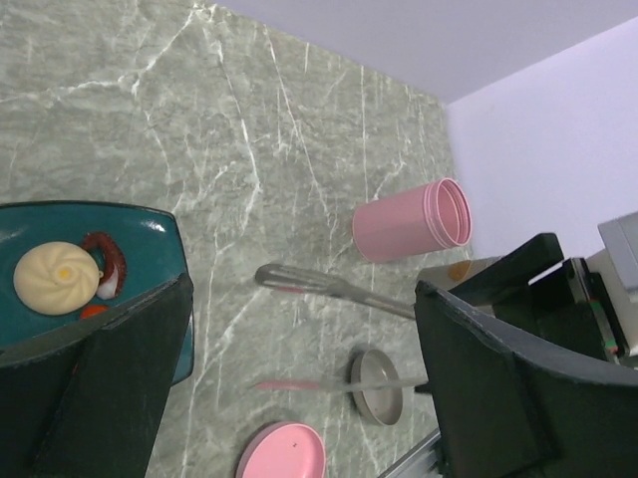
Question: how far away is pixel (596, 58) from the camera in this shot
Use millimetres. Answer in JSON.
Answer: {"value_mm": 812}

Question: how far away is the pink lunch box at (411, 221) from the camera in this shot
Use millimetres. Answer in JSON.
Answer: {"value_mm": 568}

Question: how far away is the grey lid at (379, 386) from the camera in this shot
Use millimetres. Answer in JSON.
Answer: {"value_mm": 606}

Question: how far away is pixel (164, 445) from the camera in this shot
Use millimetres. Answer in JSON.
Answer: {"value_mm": 379}

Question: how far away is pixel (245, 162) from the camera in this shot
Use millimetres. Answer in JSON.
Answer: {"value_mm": 516}

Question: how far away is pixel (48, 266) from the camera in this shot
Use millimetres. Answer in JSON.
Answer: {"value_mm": 301}

